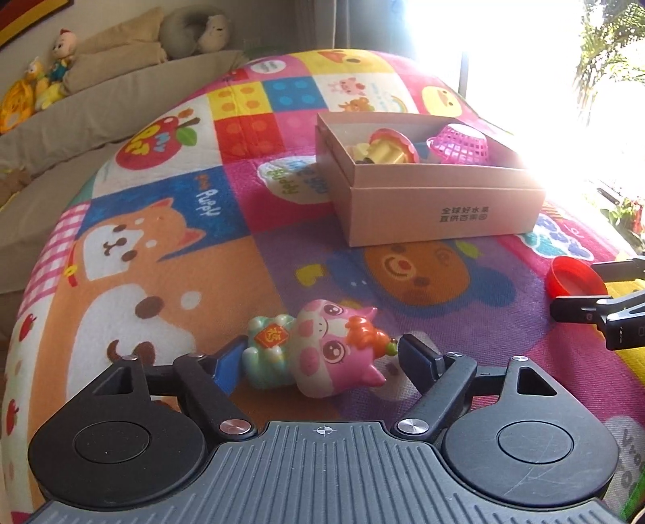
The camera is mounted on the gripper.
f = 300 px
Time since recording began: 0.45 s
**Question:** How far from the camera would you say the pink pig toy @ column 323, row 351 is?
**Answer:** 12 centimeters

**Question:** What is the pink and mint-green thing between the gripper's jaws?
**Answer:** It is a small cartoon animal toy with a pink face and a mint-green part.

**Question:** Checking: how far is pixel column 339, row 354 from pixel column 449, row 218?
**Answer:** 17 centimeters

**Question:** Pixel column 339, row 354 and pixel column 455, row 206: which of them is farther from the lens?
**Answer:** pixel column 455, row 206

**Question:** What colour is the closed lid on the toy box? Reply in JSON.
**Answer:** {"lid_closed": false, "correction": "The box has no closed lid; it is open, with toys visible inside."}

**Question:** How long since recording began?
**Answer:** It has been 0.45 s since recording began.

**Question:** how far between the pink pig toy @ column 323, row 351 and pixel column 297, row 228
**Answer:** 16 centimeters

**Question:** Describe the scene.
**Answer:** A black and grey gripper is in front of a surface covered with a colourful cartoon-patterned cloth, where a small toy and an open box of toys sit. Part of another black gripper is visible at the right edge, beside a red round object. A sofa with cushions and plush toys is in the background, and bright light comes in from the right.

